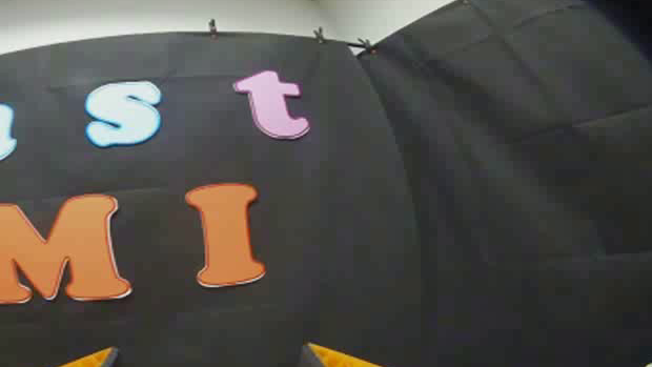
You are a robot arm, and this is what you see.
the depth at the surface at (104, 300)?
57.0cm or so.

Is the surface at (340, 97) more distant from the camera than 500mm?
yes

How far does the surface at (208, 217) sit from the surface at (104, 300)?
About 31.8cm, straight-line.

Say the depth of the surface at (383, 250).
93.9cm or so.

